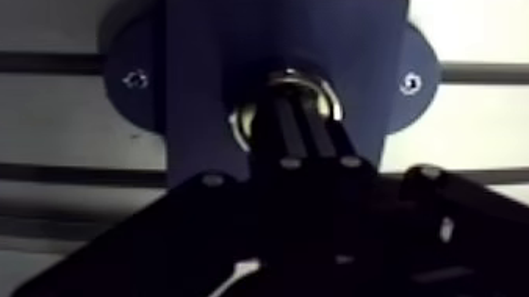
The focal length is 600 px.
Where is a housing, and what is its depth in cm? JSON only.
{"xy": [215, 30], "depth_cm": 18.0}
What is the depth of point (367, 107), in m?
0.189
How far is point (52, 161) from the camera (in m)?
0.233
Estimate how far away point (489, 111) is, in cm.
21.7
